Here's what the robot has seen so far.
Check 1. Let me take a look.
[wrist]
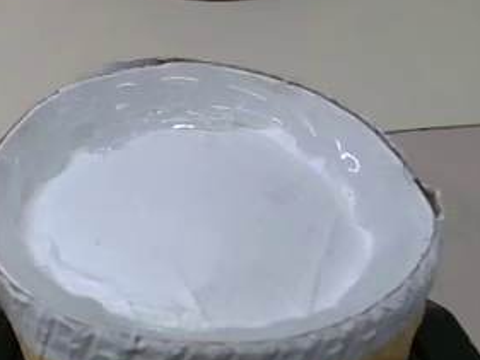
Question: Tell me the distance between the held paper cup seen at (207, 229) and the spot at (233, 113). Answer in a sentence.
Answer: Between the held paper cup seen at (207, 229) and the spot at (233, 113), the distance is 2.1 cm.

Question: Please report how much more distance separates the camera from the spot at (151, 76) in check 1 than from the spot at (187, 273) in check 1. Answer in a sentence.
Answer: The depth of the spot at (151, 76) in check 1 minus the depth of the spot at (187, 273) in check 1 comes out to 2.2 cm.

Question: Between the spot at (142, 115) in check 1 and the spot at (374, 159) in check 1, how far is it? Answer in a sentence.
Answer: The spot at (374, 159) in check 1 and the spot at (142, 115) in check 1 sit about 2.8 cm from each other.

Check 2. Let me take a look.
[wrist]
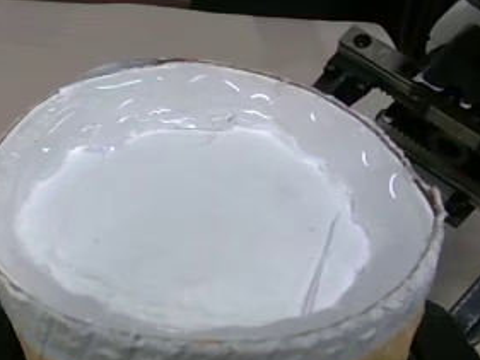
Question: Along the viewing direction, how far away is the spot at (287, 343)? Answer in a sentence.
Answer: Relative to the camera, the spot at (287, 343) sits at a depth of 5.8 cm.

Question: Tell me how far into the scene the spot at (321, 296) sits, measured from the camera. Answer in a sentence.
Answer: From the viewpoint of this photo, the spot at (321, 296) is 6.4 cm away.

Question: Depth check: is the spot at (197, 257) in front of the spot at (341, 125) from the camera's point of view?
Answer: yes

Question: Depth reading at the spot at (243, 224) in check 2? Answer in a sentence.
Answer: The spot at (243, 224) in check 2 appears at a camera distance of 7.2 cm.

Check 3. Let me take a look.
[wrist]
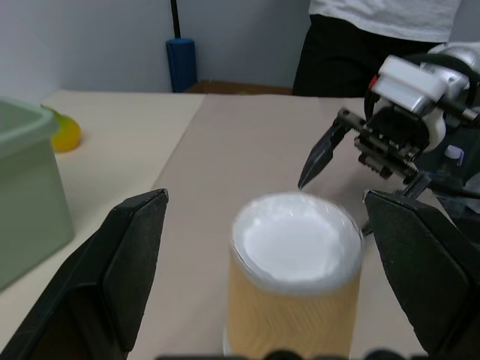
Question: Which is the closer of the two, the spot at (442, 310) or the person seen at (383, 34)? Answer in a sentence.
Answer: For the spot at (442, 310) versus the person seen at (383, 34), closer to the camera is the spot at (442, 310).

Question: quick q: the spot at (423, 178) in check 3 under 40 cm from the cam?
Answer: yes

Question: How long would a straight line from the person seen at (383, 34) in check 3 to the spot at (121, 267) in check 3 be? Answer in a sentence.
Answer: Between the person seen at (383, 34) in check 3 and the spot at (121, 267) in check 3, the distance is 83.4 cm.

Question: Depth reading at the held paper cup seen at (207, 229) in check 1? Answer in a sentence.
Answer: The held paper cup seen at (207, 229) in check 1 has a depth from the camera of 7.0 cm.

